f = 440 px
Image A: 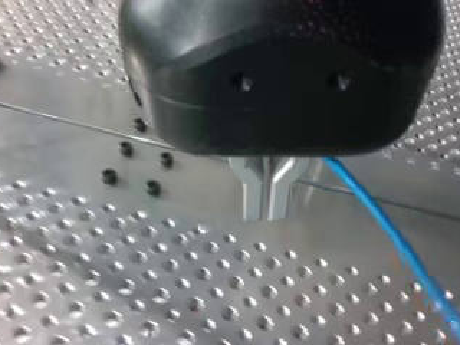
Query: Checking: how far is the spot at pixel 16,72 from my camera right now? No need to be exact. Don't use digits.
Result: thirty-seven centimetres
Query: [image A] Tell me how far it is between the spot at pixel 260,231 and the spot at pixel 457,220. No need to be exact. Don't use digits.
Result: fifteen centimetres
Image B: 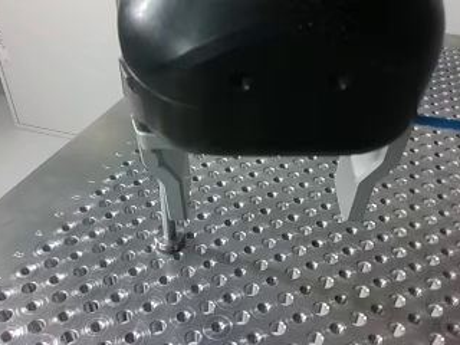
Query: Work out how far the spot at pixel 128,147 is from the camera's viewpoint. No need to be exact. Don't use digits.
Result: thirty-seven centimetres
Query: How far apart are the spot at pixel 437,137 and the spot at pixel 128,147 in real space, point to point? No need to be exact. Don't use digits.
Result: twenty-eight centimetres
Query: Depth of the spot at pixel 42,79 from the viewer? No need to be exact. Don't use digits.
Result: one hundred fifty-three centimetres
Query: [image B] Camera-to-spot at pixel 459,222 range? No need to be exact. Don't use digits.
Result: thirty centimetres
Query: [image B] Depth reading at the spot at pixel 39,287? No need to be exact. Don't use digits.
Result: twenty-five centimetres
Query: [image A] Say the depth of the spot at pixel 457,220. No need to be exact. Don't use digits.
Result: thirty-two centimetres
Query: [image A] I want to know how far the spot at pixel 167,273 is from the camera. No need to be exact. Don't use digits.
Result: twenty-six centimetres
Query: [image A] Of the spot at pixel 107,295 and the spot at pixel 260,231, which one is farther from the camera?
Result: the spot at pixel 260,231
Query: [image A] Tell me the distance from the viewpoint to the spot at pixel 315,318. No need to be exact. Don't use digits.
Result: twenty-five centimetres
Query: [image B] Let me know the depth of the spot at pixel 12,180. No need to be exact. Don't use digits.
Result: one hundred forty-seven centimetres
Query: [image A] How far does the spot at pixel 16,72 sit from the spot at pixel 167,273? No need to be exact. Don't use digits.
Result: twenty-three centimetres
